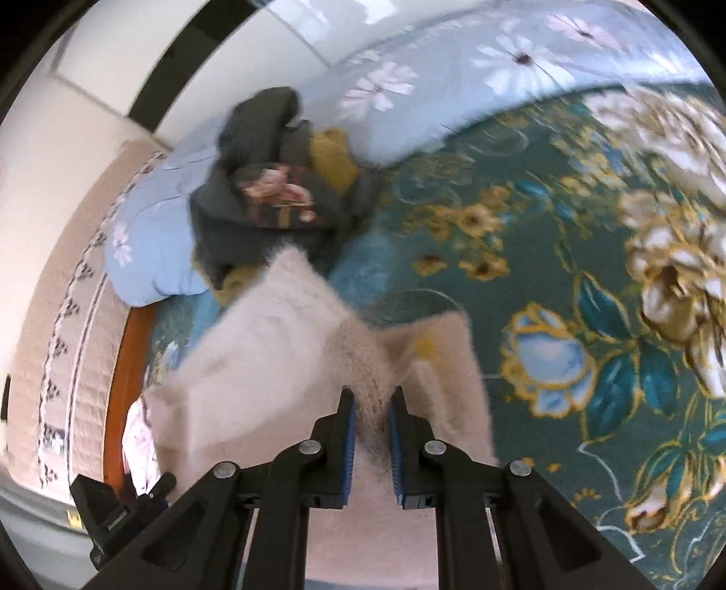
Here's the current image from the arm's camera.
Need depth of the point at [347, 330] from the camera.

13.0 cm

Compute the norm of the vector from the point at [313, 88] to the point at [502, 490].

105.0 cm

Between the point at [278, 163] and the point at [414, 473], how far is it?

33.7 cm

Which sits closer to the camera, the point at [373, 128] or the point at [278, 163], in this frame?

The point at [278, 163]

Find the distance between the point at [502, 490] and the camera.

6.1 cm

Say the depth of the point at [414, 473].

6.8 cm

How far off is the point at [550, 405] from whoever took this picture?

15.7 cm

